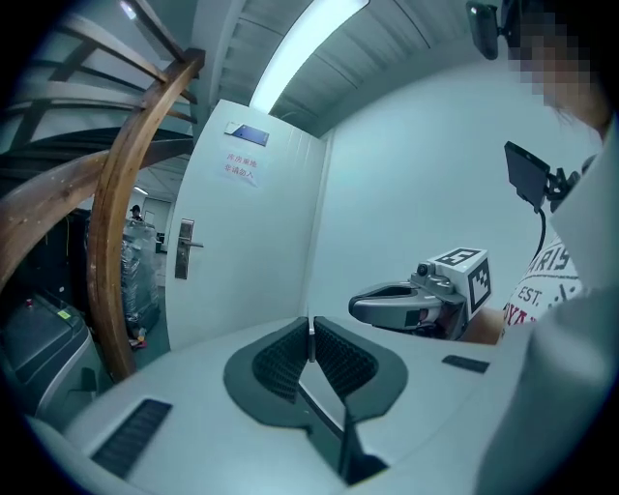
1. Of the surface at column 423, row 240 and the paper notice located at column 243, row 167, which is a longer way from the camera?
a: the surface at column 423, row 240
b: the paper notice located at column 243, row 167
b
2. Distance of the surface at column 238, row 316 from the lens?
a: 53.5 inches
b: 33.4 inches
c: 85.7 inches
b
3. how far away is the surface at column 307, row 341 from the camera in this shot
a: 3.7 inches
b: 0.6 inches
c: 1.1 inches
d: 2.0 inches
a
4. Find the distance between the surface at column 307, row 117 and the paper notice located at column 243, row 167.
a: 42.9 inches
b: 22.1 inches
a
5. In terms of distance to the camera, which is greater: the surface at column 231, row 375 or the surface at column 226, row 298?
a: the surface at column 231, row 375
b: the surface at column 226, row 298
b
